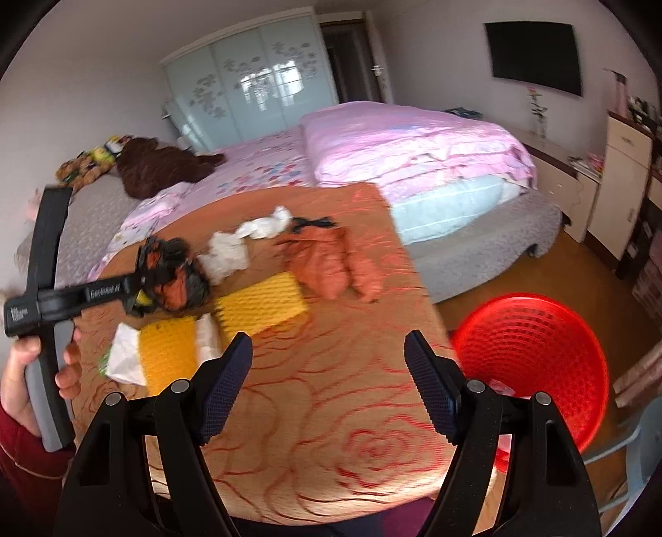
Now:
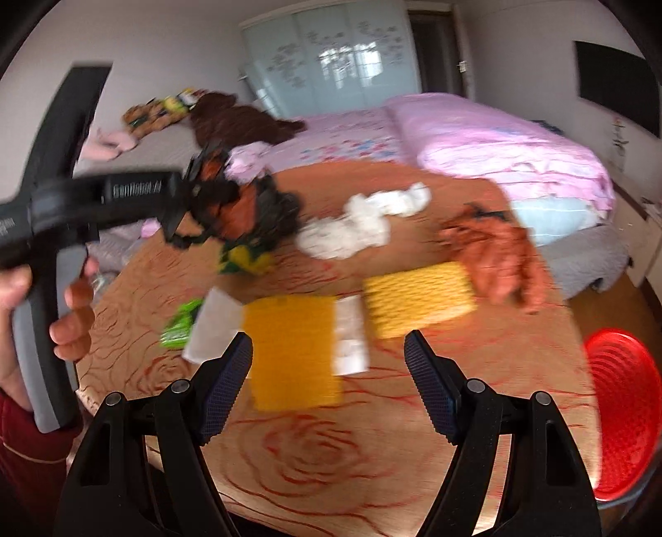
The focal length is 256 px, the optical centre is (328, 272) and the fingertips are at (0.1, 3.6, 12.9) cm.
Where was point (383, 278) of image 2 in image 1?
[229, 296]
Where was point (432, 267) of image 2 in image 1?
[266, 279]
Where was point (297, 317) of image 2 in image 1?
[168, 335]
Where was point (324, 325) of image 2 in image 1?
[185, 338]
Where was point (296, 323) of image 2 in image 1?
[167, 339]
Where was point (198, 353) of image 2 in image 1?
[115, 371]
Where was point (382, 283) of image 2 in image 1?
[226, 300]
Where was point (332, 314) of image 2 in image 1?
[193, 330]
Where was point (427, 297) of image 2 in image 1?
[260, 305]
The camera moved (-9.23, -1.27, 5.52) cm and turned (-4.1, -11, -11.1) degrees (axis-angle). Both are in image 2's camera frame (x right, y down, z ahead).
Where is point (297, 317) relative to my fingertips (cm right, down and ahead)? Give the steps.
Same point in image 1: (168, 335)
Lens distortion: too large to triangulate
Depth ≈ 16.6 cm
Right of the camera = (x - centre x) × depth / focal length = (297 - 328) × 16.6 / 256 = -2.0 cm
Down from the camera = (y - centre y) × depth / focal length = (317 - 272) × 16.6 / 256 = 2.9 cm
Offset = (right, down, depth) - fingertips = (-2.0, 2.9, 16.6) - (0.1, 3.6, 12.9) = (-2.1, -0.7, 3.7) cm
Between the fingers? no
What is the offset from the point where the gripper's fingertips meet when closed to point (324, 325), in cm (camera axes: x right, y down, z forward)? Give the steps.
Same point in image 1: (185, 338)
Lens distortion: too large to triangulate
Depth ≈ 16.5 cm
Right of the camera = (x - centre x) × depth / focal length = (324 - 328) × 16.5 / 256 = -0.3 cm
Down from the camera = (y - centre y) × depth / focal length = (325 - 272) × 16.5 / 256 = 3.4 cm
Offset = (right, down, depth) - fingertips = (-0.3, 3.4, 16.5) - (0.1, 3.6, 12.9) = (-0.4, -0.2, 3.6) cm
Between the fingers? no
